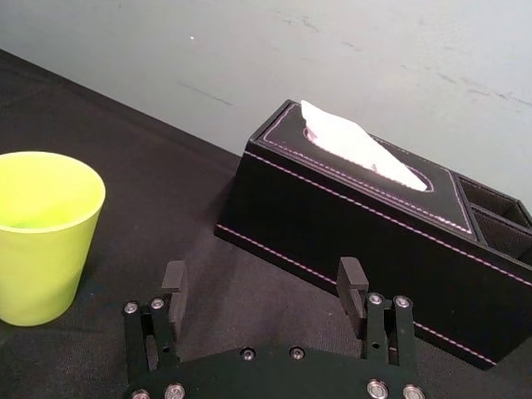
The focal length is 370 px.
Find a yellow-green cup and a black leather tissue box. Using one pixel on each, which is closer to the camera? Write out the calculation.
Yellow-green cup: at (32, 232), depth ≈ 15.4 cm
Black leather tissue box: at (375, 232), depth ≈ 26.0 cm
Depths: 15.4 < 26.0
Answer: yellow-green cup
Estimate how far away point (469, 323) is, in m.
0.266
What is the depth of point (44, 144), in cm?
34.6
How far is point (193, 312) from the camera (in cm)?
24.5
